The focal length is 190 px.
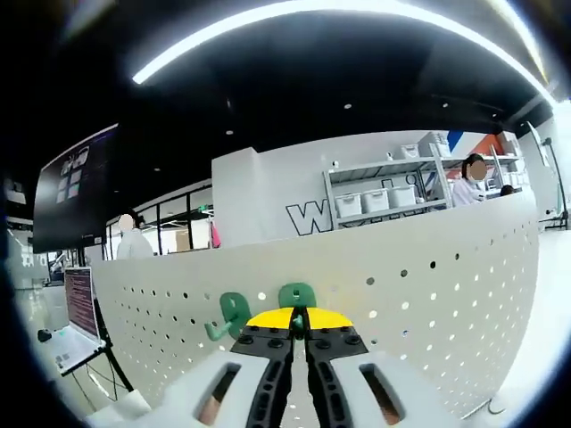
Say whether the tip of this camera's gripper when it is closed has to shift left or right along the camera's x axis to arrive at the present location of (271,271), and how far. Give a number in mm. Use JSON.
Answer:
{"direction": "left", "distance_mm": 29}

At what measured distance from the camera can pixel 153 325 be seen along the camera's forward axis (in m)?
0.14

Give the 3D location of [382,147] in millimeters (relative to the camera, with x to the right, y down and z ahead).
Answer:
(1288, -1081, 2495)

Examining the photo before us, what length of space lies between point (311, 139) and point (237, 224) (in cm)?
170.6

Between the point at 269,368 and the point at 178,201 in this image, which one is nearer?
the point at 269,368

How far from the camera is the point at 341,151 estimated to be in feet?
8.51

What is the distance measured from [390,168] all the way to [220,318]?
101.06 inches

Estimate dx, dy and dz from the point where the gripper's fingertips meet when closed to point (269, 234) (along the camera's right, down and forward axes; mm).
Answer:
(-389, 165, 2524)

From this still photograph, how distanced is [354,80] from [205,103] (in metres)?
1.79

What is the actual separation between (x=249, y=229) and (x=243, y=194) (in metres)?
0.51

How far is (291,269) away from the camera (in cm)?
12.5

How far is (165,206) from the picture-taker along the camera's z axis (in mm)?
3552

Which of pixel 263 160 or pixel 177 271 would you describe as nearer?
pixel 177 271

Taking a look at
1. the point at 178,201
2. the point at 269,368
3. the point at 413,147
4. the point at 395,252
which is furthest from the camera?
the point at 178,201

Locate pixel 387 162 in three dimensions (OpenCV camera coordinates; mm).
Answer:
(1095, -683, 2021)

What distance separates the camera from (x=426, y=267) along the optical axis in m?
0.11

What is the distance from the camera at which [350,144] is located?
8.473ft

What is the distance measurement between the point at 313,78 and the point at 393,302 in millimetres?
2275

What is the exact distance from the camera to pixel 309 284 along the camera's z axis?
12.2 cm

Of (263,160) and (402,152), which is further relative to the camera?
(263,160)

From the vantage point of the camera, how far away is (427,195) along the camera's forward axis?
2328mm

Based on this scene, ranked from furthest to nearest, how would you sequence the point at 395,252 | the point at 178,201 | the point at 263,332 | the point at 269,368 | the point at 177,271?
the point at 178,201, the point at 177,271, the point at 395,252, the point at 263,332, the point at 269,368

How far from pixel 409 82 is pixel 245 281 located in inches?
107.87

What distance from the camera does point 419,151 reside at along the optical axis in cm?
211.0

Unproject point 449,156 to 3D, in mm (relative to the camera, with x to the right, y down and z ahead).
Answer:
(2165, -894, 1922)

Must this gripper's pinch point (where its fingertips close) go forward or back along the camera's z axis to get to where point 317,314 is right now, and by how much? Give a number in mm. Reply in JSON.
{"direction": "back", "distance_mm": 27}

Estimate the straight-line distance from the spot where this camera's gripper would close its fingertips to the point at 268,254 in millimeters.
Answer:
43
